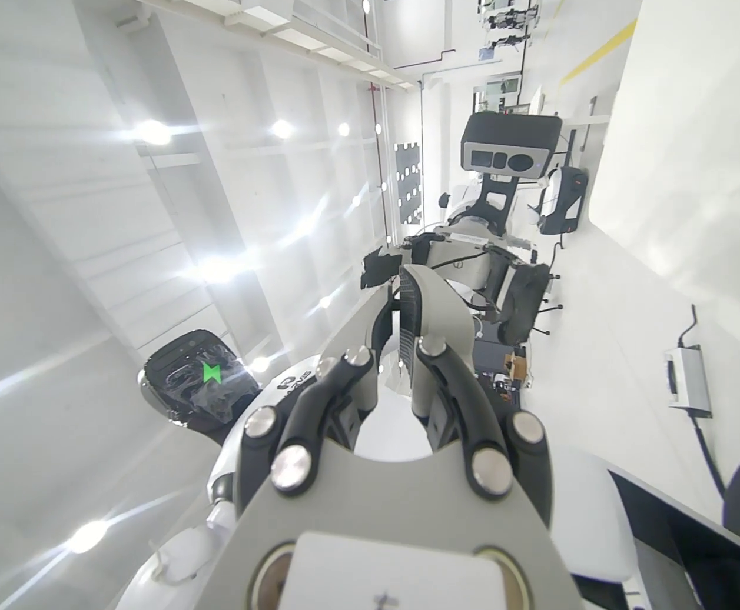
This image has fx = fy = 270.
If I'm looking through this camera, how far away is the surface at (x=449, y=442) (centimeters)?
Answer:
The surface at (x=449, y=442) sits about 8.3 centimeters away.
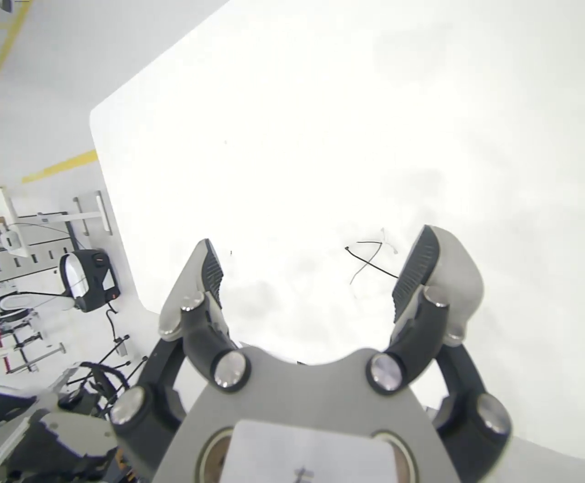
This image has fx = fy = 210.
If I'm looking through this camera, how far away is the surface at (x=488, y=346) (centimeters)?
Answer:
The surface at (x=488, y=346) sits about 23.2 centimeters away.
